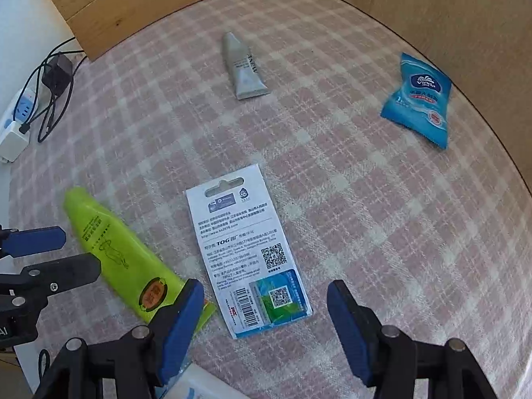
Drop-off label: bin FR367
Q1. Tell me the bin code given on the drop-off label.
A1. The bin code is FR367.

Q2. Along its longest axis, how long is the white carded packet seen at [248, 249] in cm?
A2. Roughly 11.0 centimetres.

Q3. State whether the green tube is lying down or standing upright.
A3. The green tube is lying down.

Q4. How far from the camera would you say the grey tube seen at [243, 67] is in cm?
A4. The grey tube seen at [243, 67] sits about 19.9 centimetres away.

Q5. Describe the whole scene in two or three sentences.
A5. Several items are spread out on a pinkish checked cloth, including a green tube, a white carded packet, a small grey tube and a blue packet. Dark gripper fingers with blue pads reach in from the bottom and left edges. Black cables and a white power strip are visible at the upper left.

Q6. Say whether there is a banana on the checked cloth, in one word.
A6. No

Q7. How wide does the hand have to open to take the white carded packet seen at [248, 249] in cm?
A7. 5.7 centimetres

